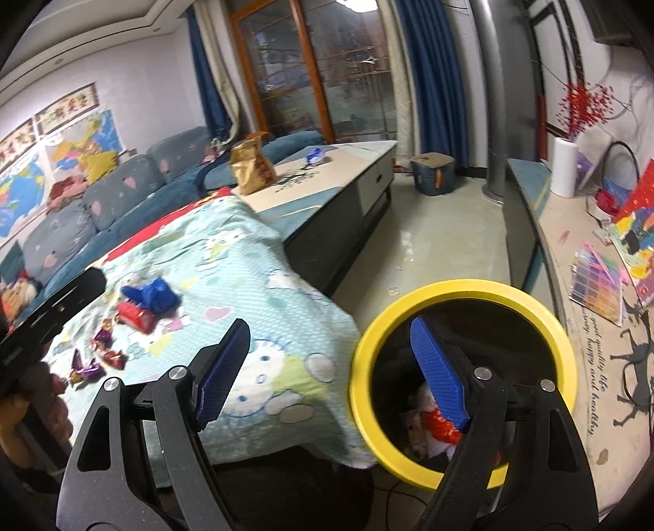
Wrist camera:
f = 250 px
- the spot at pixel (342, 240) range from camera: 3.4 feet
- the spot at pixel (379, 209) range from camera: 4.7 feet
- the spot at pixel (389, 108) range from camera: 6.4 feet
